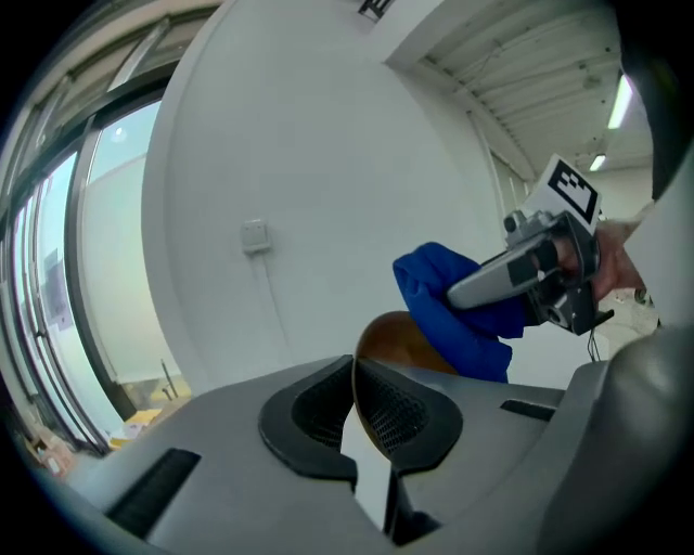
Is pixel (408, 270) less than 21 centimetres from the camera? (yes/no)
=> Yes
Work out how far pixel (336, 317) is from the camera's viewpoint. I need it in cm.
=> 56.0 centimetres
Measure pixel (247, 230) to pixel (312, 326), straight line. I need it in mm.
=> 361 millimetres
